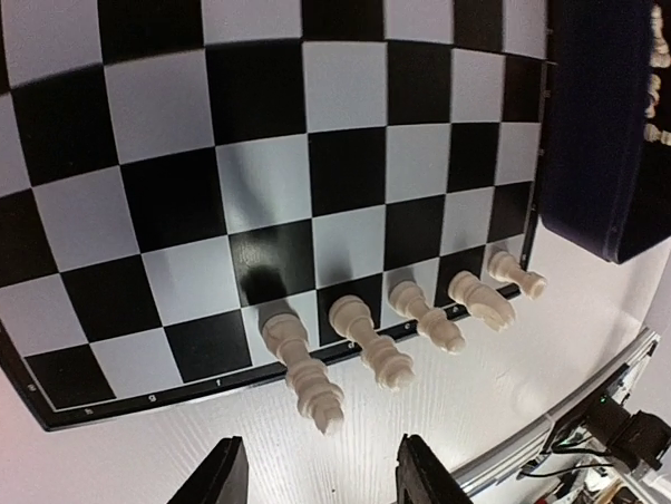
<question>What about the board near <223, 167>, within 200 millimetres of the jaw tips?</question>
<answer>yes</answer>
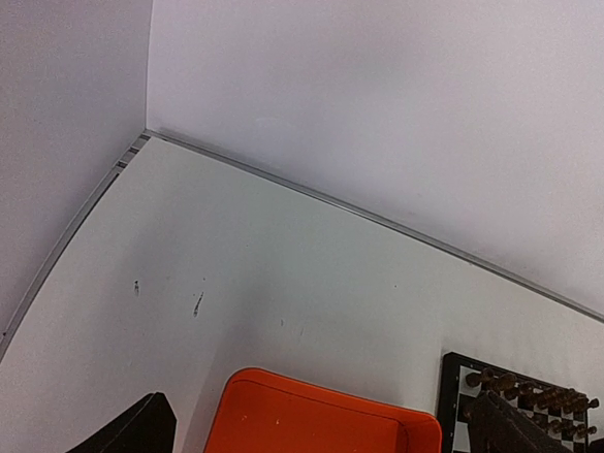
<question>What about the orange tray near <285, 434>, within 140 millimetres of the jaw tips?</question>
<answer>no</answer>
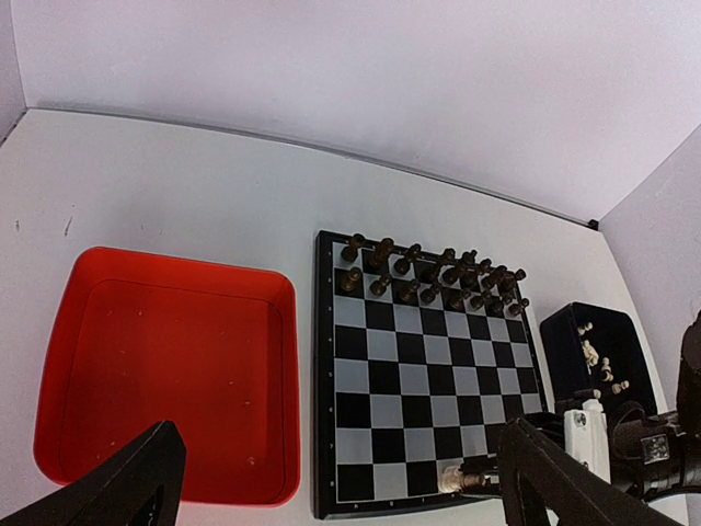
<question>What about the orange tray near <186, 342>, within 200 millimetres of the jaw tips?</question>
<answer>no</answer>
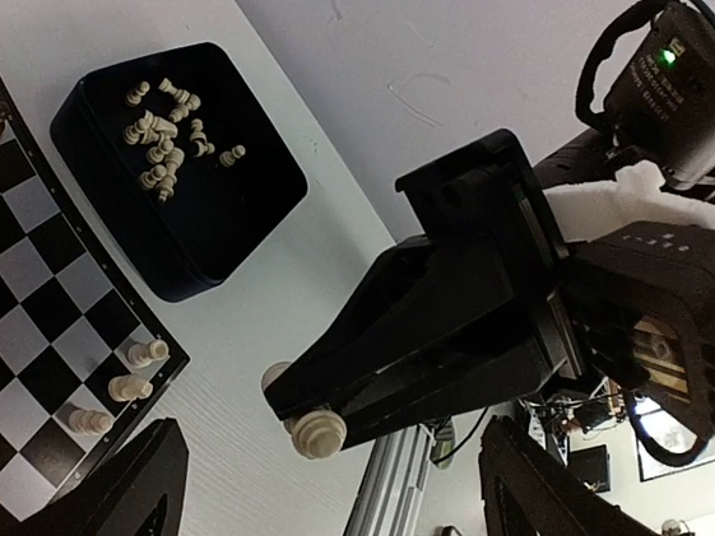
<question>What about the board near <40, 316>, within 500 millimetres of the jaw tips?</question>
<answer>yes</answer>
